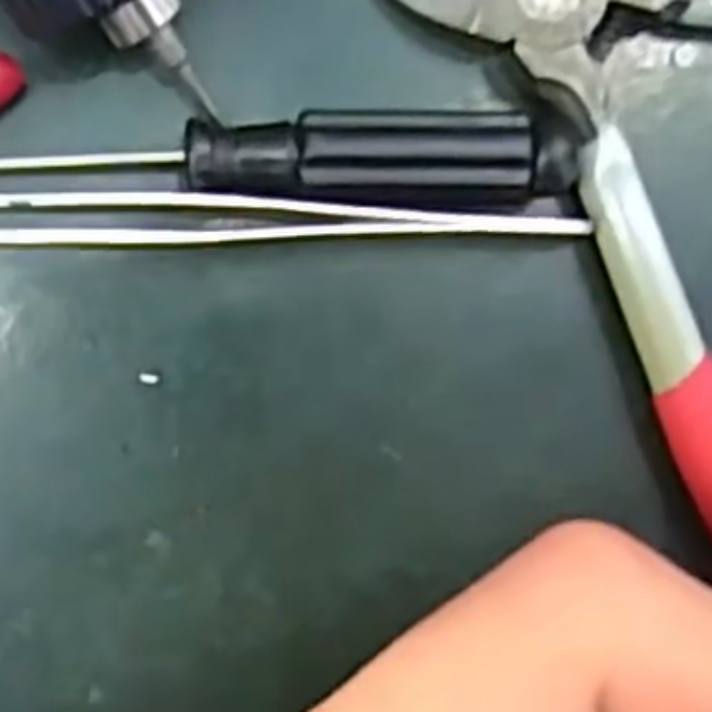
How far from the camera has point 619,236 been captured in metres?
0.20

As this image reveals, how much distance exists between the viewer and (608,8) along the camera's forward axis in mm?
196

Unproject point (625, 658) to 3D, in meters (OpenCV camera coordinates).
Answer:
(0.023, 0.027, 0.110)

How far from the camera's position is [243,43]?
0.20 meters

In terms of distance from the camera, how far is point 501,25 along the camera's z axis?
193 millimetres

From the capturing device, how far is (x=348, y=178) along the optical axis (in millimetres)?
187

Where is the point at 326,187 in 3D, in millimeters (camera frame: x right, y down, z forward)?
(-5, -26, 187)

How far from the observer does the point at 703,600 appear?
116 mm

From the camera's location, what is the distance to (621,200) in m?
0.20

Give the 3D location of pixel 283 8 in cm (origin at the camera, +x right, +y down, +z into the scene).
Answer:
(-1.2, -5.6, 19.8)

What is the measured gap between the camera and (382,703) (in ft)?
0.38

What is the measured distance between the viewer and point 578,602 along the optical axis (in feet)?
0.36
